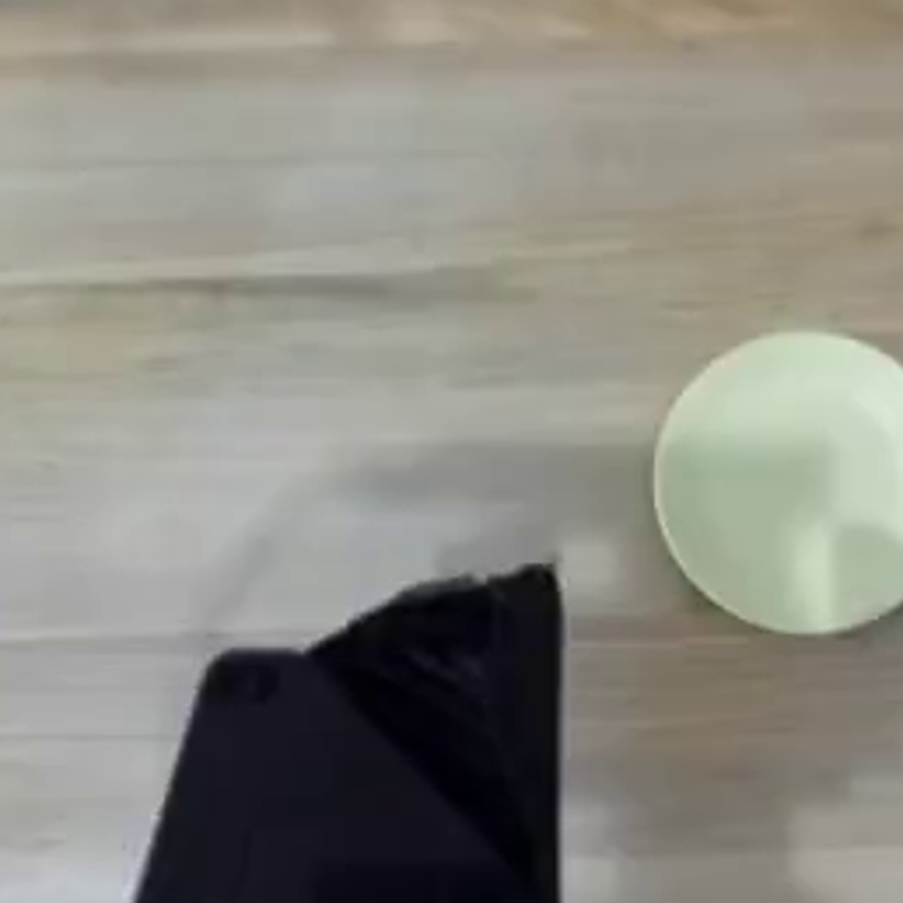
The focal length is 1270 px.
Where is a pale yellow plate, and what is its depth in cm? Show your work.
Location: (806, 456)
Edge pixels: (806, 334), (806, 631)
Size in pixels = 631 - 334 = 297 px
Actual size ~ 11.3 cm
Depth = focal length * actual size / size in pixels = 1270 * 11.3 / 297 = 48.3 cm
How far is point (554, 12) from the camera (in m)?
0.504
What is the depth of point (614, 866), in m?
0.481
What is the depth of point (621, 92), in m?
0.502
